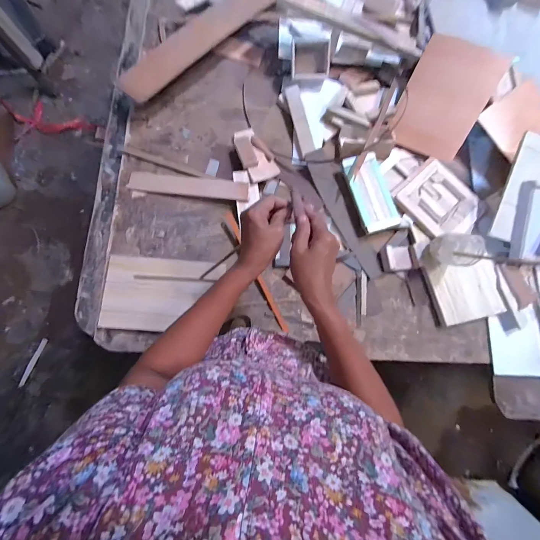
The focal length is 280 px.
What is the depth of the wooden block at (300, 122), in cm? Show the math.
Endpoints: (287, 86), (308, 154)
Physical size ≈ 16.7 cm
Size in the image = √((308 − 287)² + (154 − 86)²) = 71 px
Depth = focal length × physical size ÷ size in the image = 280 × 16.7 ÷ 71 = 65.9 cm
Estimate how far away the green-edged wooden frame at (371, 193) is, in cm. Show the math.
Endpoints: (353, 157), (380, 231)
Physical size ≈ 17.8 cm
Size in the image = √((380 − 353)² + (231 − 157)²) = 79 px
Depth = focal length × physical size ÷ size in the image = 280 × 17.8 ÷ 79 = 63.1 cm
